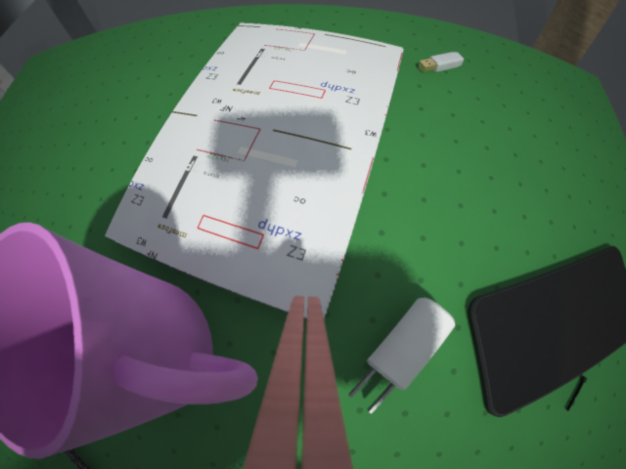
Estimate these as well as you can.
For the book at (264, 163) and the plug at (408, 347), whose distance to the camera is larger? Reply in plain English. It's the book.
Which is closer: the phone at (548, 329), the surface at (67, 37)? Reply in plain English. The phone at (548, 329).
Which is the more distant of the bolt at (576, 393) and the mug at (103, 343)? Reply in plain English. I think the bolt.
Check: the surface at (609, 260) nearer than 7 cm to camera? True or false? False
Depth of the surface at (184, 90) from the viewer in cm? Roughly is fine. Reply in plain English. 22 cm or so.
